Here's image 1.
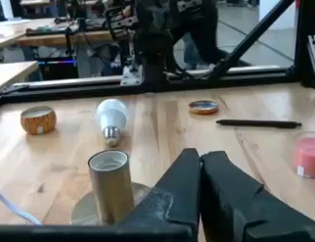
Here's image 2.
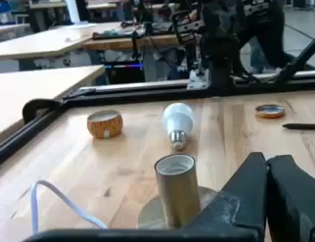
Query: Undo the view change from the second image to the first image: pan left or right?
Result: left
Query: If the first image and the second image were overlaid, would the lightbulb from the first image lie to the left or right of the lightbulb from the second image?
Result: left
